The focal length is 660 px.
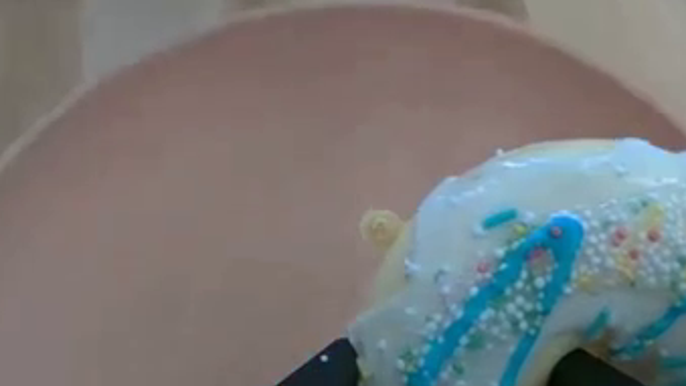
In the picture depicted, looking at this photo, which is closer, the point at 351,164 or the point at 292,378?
the point at 292,378

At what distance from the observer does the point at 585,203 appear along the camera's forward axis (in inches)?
3.36

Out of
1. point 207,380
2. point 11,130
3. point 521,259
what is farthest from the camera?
point 11,130

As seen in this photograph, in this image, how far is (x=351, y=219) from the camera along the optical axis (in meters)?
0.157

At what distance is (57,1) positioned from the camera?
0.676 ft

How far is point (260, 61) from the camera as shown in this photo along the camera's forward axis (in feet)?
0.525

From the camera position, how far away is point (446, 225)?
0.297 ft

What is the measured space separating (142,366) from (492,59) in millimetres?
106

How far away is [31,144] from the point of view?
15.5cm

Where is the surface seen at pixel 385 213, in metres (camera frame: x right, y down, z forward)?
(0.010, 0.005, 0.152)

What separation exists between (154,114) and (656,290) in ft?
0.392

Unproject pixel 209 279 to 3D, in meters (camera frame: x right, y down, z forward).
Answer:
(-0.031, 0.021, 0.156)

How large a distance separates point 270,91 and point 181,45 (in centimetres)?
2.3

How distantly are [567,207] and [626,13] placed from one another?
11.7cm

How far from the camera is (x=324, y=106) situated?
15.9 cm

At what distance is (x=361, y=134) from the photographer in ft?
0.519

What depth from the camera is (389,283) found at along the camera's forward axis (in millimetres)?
93

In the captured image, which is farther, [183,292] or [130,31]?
[130,31]

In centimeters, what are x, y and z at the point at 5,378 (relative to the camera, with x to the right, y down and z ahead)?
(-7.5, 4.1, 14.7)

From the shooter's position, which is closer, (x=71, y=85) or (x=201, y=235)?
(x=201, y=235)

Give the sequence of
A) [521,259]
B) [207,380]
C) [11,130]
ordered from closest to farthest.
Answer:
[521,259], [207,380], [11,130]

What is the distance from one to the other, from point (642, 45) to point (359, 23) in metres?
0.078
